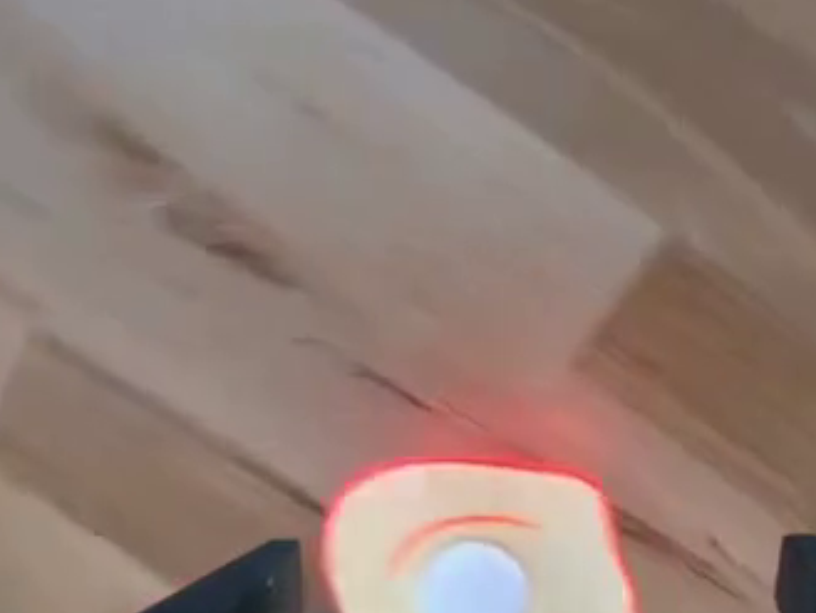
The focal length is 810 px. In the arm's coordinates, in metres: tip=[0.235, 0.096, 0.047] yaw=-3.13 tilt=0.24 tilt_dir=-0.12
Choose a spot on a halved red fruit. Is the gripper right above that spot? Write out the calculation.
Halved red fruit: at (477, 601)
Where the gripper would land: (583, 482)
Gap right in the picture ~ -0.016 m
Gap up in the picture ~ -0.022 m
Picture right, in the arm's axes = (cos(yaw), sin(yaw)) = (cos(-3.13), sin(-3.13)) = (-1.000, -0.012)
Picture up, in the arm's axes = (-sin(yaw), cos(yaw)) = (0.012, -1.000)
Move = gap right * picture right + gap up * picture up = -0.016 * (-1.000, -0.012) + (-0.022) * (0.012, -1.000) = (0.016, 0.022) m
New position = tip + move = (0.235, 0.096) + (0.016, 0.022) = (0.251, 0.118) m
Length of the move = sqrt(0.016**2 + 0.022**2) = 0.027 m
Lined up (within 0.02 m)? 0.027 >= 0.02, so no
